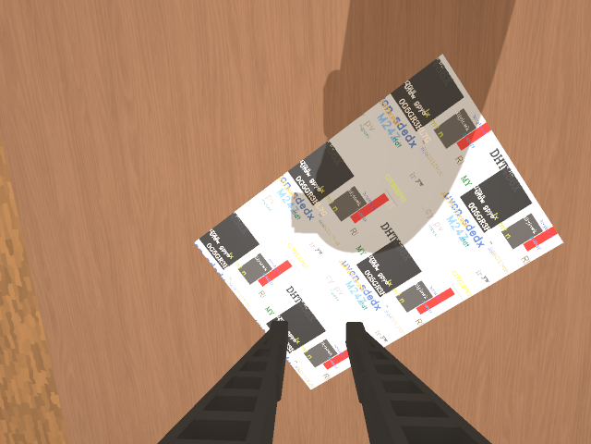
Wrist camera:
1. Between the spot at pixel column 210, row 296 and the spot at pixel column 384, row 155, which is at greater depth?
The spot at pixel column 210, row 296, by depth.
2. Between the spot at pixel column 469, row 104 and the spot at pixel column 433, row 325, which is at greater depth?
The spot at pixel column 433, row 325, by depth.
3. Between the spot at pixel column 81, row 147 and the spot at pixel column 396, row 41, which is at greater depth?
The spot at pixel column 81, row 147, by depth.
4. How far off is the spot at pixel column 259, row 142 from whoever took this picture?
I'd estimate 30.9 centimetres.
